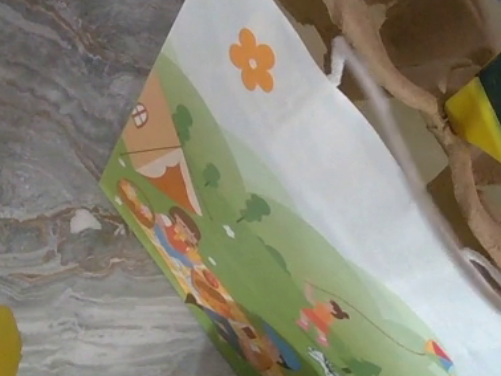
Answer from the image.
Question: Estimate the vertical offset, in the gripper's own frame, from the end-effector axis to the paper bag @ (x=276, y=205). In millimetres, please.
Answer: Down: 58 mm.

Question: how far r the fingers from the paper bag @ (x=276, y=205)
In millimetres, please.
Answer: 145 mm.

